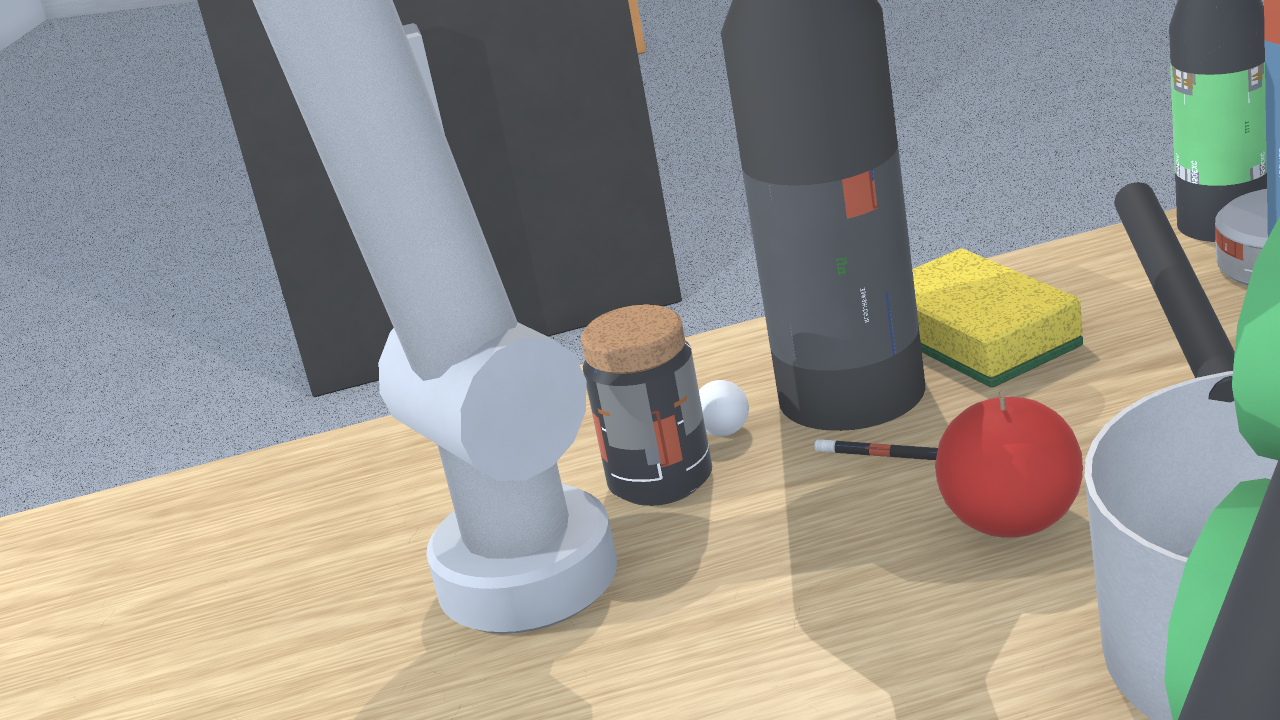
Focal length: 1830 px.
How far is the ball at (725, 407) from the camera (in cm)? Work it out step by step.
True size: about 3.2 cm
Edges: (720, 380), (730, 434)
Size in the image = sqrt((730 - 720)^2 + (434 - 380)^2) = 55 px
Distance from the camera = focal length * true size / size in the image = 1830 * 3.2 / 55 = 106.5 cm
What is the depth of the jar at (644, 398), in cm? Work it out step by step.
True size: about 11.1 cm
Edges: (626, 307), (665, 503)
Size in the image = sqrt((665 - 626)^2 + (503 - 307)^2) = 200 px
Distance from the camera = focal length * true size / size in the image = 1830 * 11.1 / 200 = 101.6 cm
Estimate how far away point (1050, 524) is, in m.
0.92
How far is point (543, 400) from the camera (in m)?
0.89
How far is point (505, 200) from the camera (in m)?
2.65
